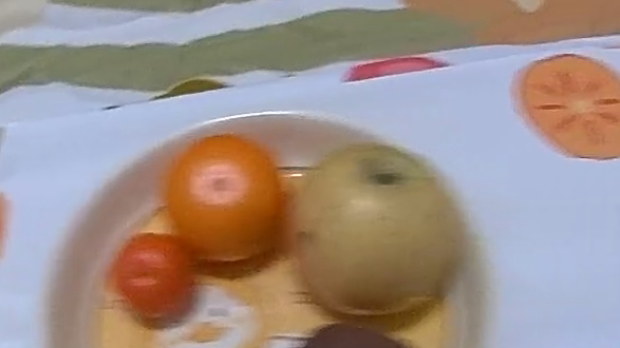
**Scanning the image from right to left, is the yellow apple passed before the small tangerine at [154, 275]?**
Yes.

**Which way does the small tangerine at [154, 275] slide in the picture if it's pulled away from the yellow apple, right or left?**
Left.

**If both were equally far from the lens, would the yellow apple block less of the view behind it than the small tangerine at [154, 275]?**
No.

**To fill a windowsill from end to end, which would you need a greater number of, the small tangerine at [154, 275] or the yellow apple?**
The small tangerine.

